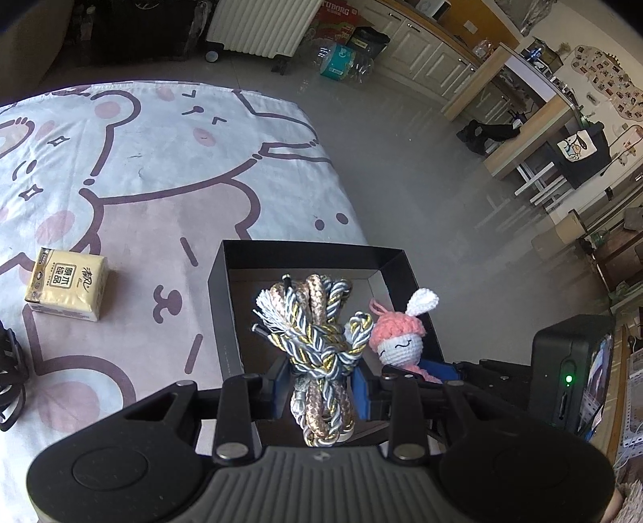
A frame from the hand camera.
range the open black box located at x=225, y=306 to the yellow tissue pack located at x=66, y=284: 14.6 cm
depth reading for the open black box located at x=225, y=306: 20.7 cm
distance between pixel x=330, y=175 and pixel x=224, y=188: 17.7 cm
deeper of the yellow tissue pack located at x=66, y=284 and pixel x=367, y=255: pixel x=367, y=255
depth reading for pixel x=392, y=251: 31.5 cm
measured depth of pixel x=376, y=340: 28.2 cm
